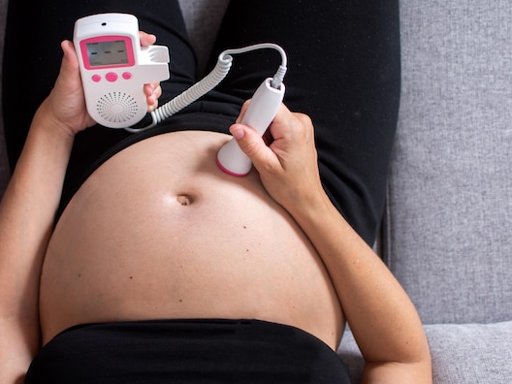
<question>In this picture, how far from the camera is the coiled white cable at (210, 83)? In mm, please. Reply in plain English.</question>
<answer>Approximately 1045 millimetres.</answer>
